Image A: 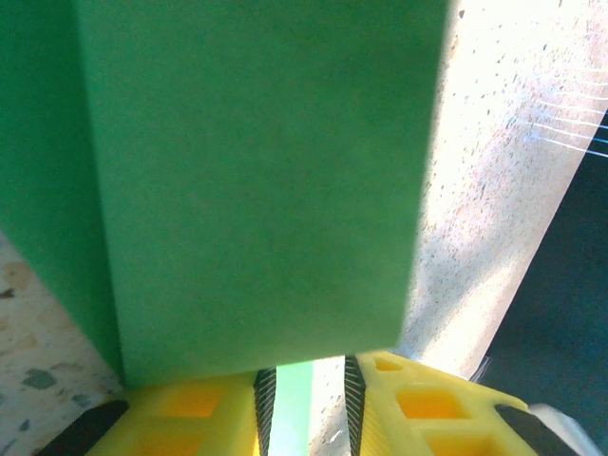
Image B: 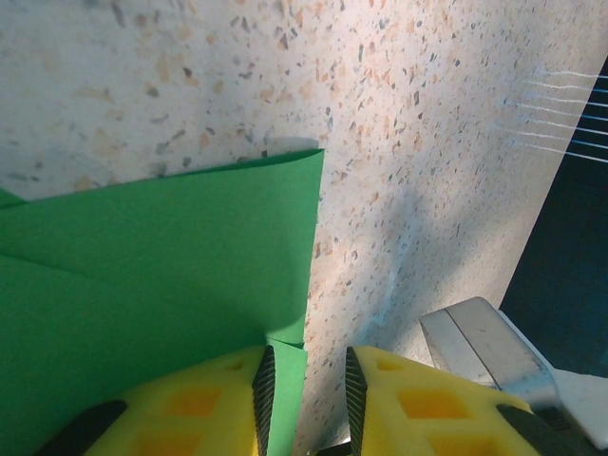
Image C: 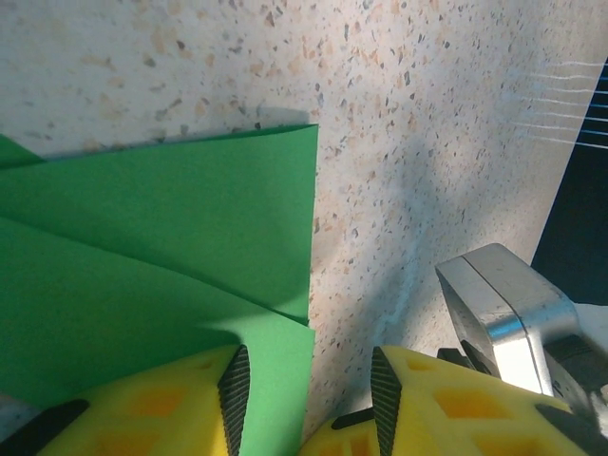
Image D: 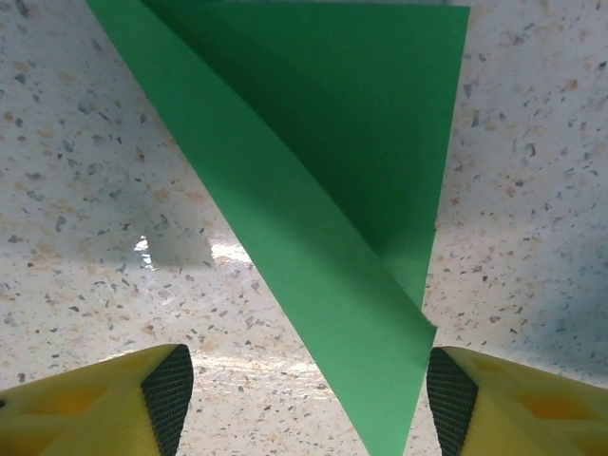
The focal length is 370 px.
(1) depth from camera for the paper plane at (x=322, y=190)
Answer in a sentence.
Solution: By my estimate, the paper plane at (x=322, y=190) is 10.5 centimeters from the camera.
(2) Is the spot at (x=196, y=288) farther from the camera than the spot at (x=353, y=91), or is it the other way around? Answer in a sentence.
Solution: Of the pair the spot at (x=196, y=288) and the spot at (x=353, y=91), the one farther out is the spot at (x=196, y=288).
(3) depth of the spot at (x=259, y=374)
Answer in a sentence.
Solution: The camera depth at the spot at (x=259, y=374) is 13.7 centimeters.
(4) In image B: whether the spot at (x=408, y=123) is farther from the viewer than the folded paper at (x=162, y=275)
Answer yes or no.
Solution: Yes
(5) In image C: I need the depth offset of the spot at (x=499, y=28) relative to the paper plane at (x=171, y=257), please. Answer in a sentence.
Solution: The spot at (x=499, y=28) sits deeper in the scene than the paper plane at (x=171, y=257), by 9.2 centimeters.
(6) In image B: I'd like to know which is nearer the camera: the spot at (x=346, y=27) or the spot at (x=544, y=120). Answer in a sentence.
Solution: For the spot at (x=346, y=27) versus the spot at (x=544, y=120), closer to the camera is the spot at (x=346, y=27).
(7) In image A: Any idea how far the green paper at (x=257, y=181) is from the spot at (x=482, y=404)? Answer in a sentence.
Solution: In the real scene, the green paper at (x=257, y=181) and the spot at (x=482, y=404) are separated by 5.3 centimeters, point to point.
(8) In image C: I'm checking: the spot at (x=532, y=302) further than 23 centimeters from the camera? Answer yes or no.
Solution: No
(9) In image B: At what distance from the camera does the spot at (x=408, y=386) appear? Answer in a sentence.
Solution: The depth of the spot at (x=408, y=386) is 6.9 centimeters.
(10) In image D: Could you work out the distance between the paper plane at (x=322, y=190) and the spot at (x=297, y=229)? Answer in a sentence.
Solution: Measured in 3D, the distance from the paper plane at (x=322, y=190) to the spot at (x=297, y=229) is 1.4 centimeters.
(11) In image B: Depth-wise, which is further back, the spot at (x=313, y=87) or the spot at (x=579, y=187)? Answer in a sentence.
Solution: Comparing the spot at (x=579, y=187) and the spot at (x=313, y=87), the more distant object is the spot at (x=579, y=187).
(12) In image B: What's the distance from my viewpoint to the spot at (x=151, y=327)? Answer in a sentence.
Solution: The spot at (x=151, y=327) is at a depth of 6.4 centimeters.
